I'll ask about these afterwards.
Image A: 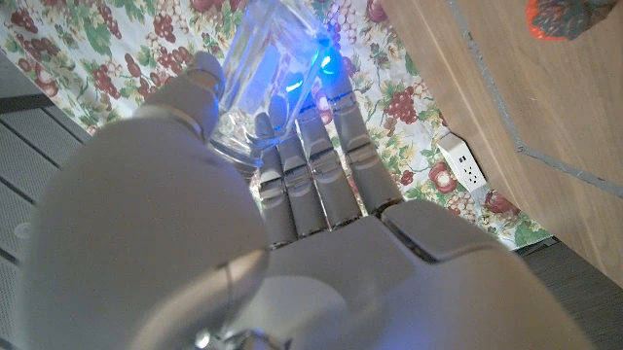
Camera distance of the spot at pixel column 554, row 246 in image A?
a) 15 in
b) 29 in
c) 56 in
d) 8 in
c)
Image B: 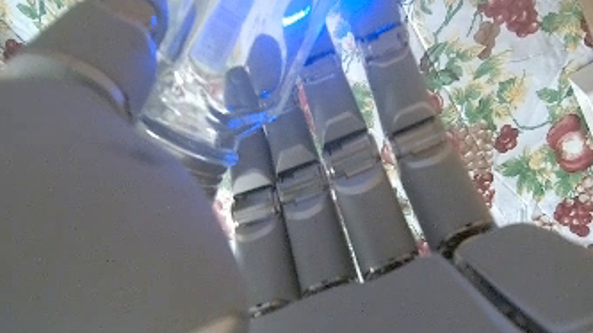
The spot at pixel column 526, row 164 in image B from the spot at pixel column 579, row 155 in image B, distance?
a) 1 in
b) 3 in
b)
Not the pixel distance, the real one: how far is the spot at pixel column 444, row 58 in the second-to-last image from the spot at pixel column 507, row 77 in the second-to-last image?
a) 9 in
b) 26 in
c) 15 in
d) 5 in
d)
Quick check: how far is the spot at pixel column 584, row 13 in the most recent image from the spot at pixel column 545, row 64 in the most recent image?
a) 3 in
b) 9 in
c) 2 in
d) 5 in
a)
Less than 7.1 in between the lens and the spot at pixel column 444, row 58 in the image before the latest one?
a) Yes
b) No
b)
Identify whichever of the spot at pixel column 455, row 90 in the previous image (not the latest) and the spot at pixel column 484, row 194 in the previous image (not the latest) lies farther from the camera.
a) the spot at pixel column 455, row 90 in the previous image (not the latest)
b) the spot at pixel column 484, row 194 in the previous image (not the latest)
b)
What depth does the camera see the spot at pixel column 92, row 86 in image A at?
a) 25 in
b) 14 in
a)
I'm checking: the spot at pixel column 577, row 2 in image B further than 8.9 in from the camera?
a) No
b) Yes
b)
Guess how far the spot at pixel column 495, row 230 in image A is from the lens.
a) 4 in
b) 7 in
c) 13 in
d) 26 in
d)
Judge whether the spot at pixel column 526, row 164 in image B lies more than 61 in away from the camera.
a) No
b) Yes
a)
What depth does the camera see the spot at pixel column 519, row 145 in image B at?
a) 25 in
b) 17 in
a)
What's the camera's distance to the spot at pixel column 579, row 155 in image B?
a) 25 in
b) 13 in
a)
